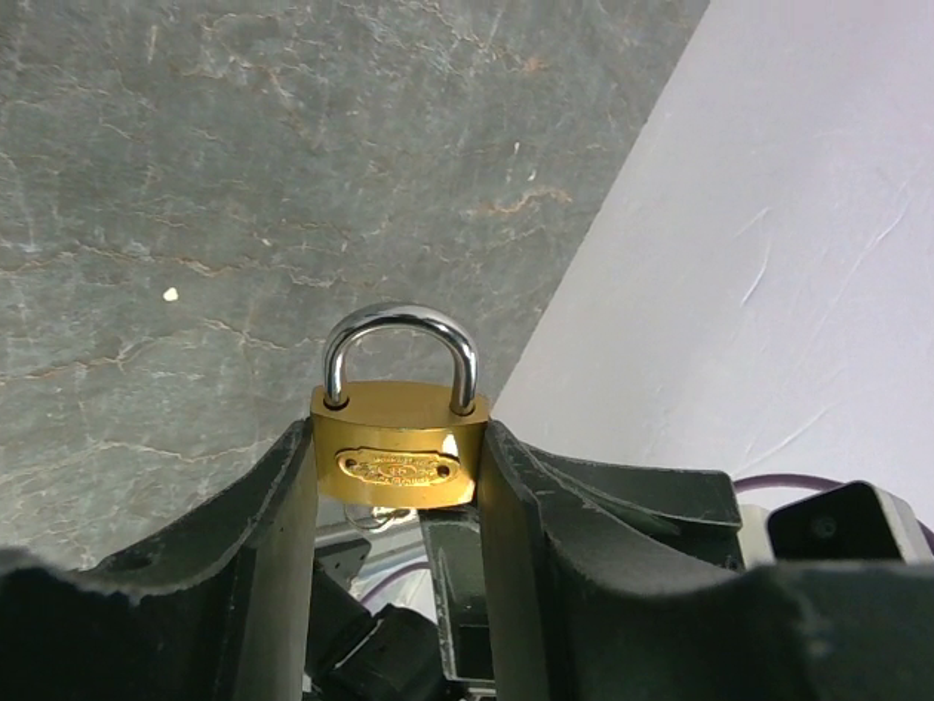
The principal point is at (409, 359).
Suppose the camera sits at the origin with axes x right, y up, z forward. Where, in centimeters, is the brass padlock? (-0.3, -1.5, 14.1)
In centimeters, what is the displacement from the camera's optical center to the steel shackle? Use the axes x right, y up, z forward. (-0.6, 0.9, 13.6)
